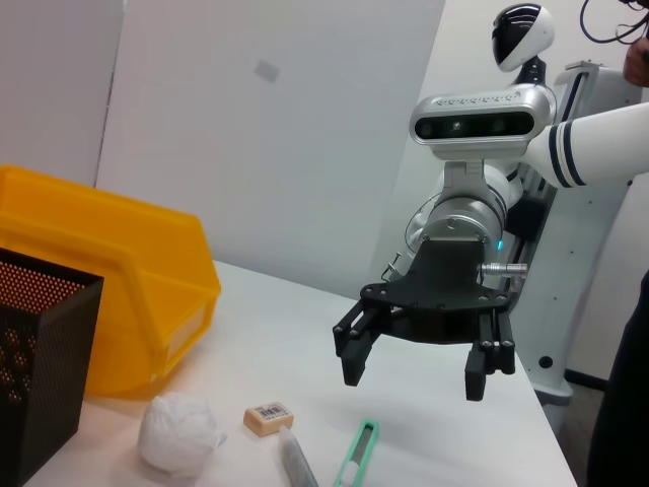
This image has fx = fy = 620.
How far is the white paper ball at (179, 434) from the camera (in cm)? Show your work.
Real size: about 4.8 cm
Edge pixels: (144, 417), (213, 451)
Size in pixels = sqrt((213 - 144)^2 + (451 - 417)^2) = 77 px
Distance = focal length * real size / size in pixels = 620 * 4.8 / 77 = 38.6 cm
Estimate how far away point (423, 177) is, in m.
2.62
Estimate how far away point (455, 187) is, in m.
0.49
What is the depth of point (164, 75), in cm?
83.0
